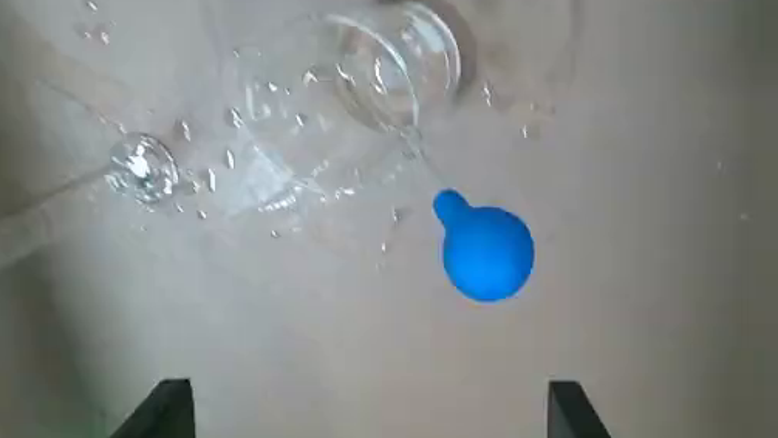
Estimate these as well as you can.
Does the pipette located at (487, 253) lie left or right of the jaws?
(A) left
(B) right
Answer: B
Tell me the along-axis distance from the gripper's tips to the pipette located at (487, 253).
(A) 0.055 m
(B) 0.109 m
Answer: A
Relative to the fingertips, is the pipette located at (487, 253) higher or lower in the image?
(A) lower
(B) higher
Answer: B
